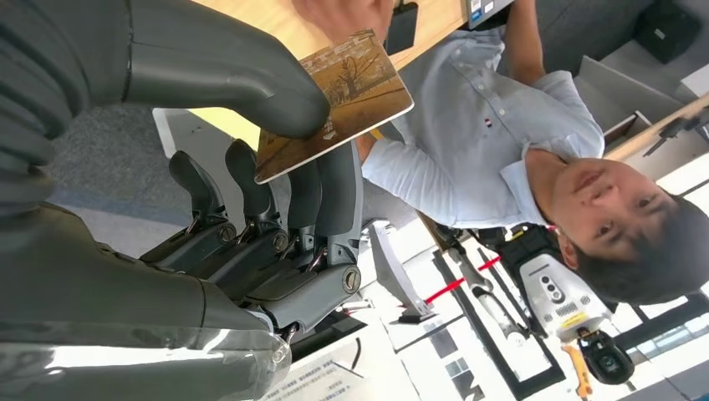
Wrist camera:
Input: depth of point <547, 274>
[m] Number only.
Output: 1.671
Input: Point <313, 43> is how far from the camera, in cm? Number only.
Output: 46.5
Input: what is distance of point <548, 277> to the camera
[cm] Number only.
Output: 166.0
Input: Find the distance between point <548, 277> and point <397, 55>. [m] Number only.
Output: 1.499
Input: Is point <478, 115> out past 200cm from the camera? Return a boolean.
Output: false
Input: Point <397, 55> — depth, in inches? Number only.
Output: 21.7
